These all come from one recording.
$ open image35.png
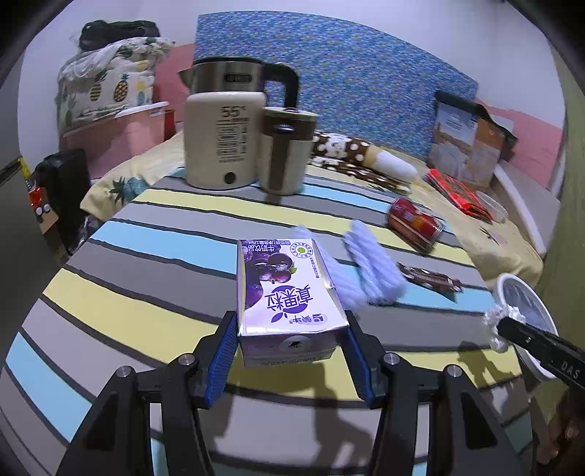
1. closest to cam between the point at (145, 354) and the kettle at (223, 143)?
Going with the point at (145, 354).
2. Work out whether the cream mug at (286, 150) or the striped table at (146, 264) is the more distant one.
Looks like the cream mug.
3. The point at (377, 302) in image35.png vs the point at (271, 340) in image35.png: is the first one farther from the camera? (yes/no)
yes
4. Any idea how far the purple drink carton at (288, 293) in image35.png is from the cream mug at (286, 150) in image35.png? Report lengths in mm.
I get 220 millimeters.
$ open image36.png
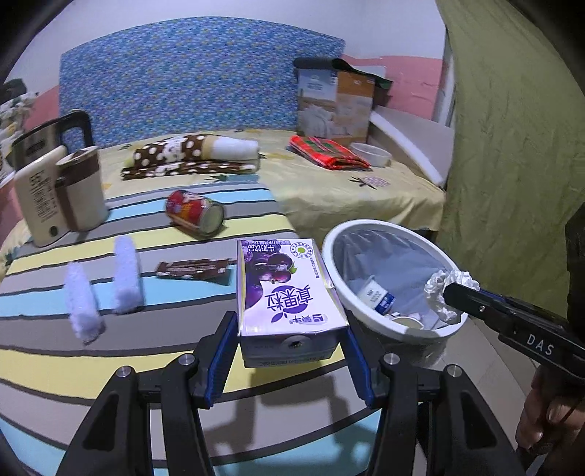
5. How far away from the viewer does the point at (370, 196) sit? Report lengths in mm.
693 millimeters.
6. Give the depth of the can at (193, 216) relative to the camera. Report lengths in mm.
Roughly 270 millimeters from the viewpoint.
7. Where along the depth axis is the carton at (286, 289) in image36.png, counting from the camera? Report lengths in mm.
The camera is 112 millimeters from the carton at (286, 289) in image36.png.
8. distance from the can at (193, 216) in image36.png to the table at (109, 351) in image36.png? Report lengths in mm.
Straight line: 193 millimeters.
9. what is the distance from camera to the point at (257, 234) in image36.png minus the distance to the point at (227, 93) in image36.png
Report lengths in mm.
Something like -758 millimeters.
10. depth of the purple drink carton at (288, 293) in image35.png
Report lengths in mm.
109 millimeters or so.
